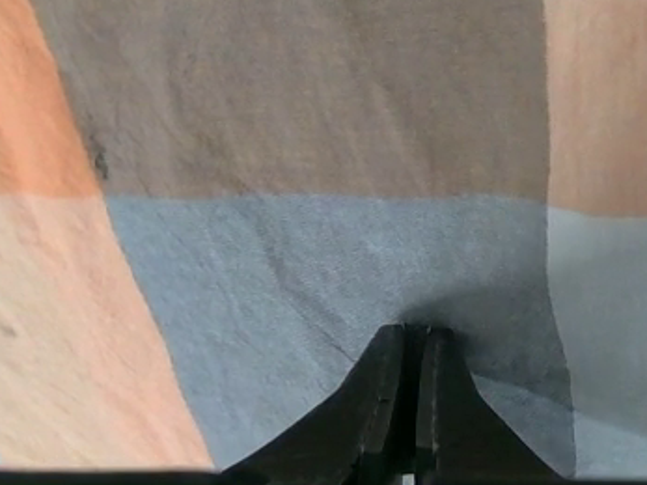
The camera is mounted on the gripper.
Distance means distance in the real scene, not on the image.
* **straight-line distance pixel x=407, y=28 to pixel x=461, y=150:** 2.0cm
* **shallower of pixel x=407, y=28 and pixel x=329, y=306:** Pixel x=407, y=28
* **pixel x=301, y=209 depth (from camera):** 13.7cm
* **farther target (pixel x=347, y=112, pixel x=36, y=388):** Pixel x=36, y=388
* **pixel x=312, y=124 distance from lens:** 12.7cm
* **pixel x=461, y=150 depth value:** 11.5cm
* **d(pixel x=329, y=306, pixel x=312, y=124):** 3.8cm
